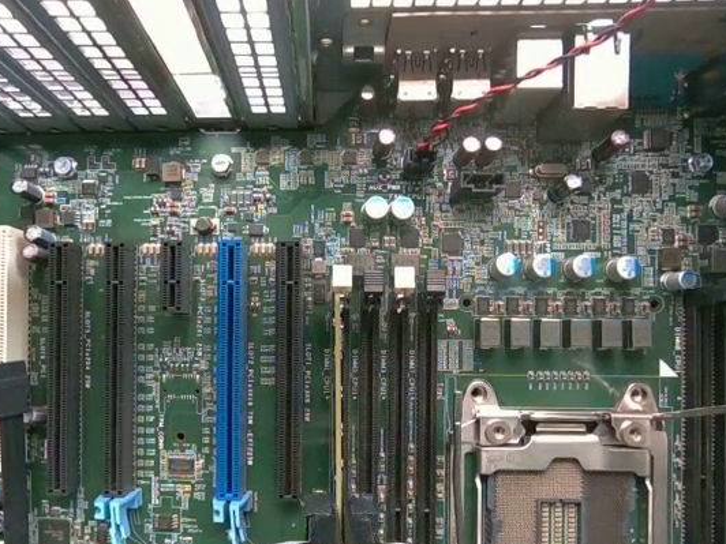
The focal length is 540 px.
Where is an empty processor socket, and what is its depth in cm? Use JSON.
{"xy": [560, 509], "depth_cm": 18.7}
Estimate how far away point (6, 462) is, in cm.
18.2
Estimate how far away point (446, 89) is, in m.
0.184
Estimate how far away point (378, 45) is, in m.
0.168
